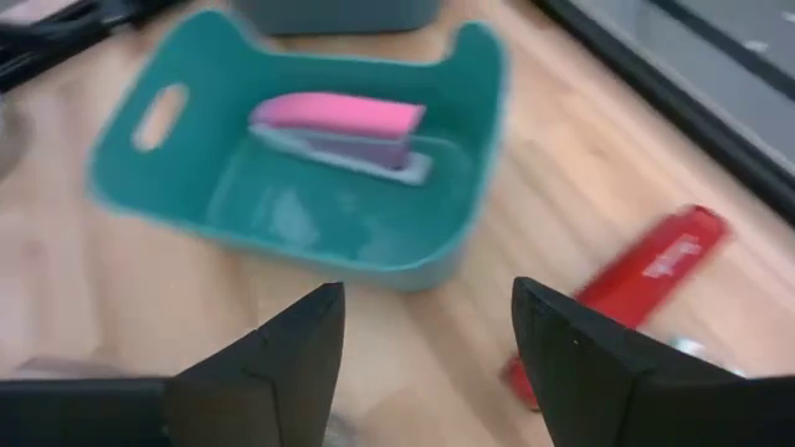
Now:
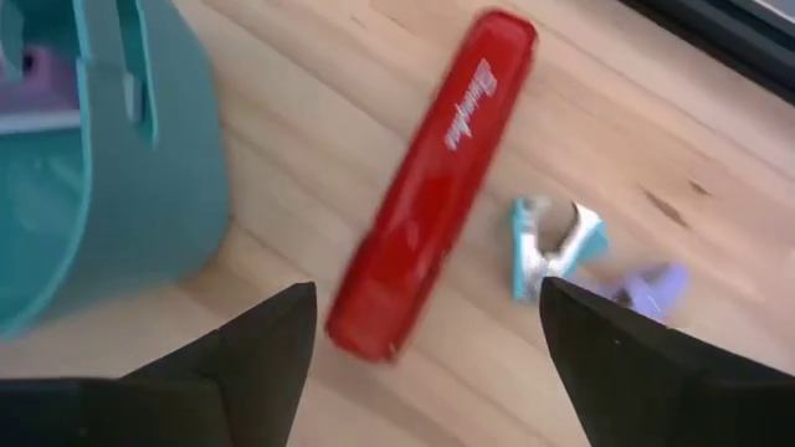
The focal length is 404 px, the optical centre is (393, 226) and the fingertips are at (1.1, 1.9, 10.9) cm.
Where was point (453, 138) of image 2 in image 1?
[651, 271]
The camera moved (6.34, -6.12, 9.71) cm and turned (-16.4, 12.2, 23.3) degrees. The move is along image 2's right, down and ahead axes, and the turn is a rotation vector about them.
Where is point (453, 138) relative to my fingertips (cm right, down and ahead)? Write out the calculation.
In image 1: (651, 271)
Lens distortion: small
Corrected for the turn = (651, 271) rotated by (16.4, -12.2, -23.3) degrees = (527, 75)
Shift in x = 527 - 453 = 74 px
Pixels from centre = 527 - 393 = 134 px
Depth = (focal length * move right - pixels from centre * move ahead) / shift = (404 * 6.34 - 134 * 9.71) / 74 = (2561.36 - 1301.14) / 74 = 1260.22 / 74 = 17.0 cm
Right of the camera = (x - centre x) * depth / focal length = (453 - 393) * 17.0 / 404 = 2.5 cm
Down from the camera = (y - centre y) * depth / focal length = (138 - 226) * 17.0 / 404 = -3.7 cm
Offset = (right, down, depth) - fingertips = (2.5, -3.7, 17.0) - (1.1, 1.9, 10.9) = (1.4, -5.6, 6.1) cm
Between the fingers? no
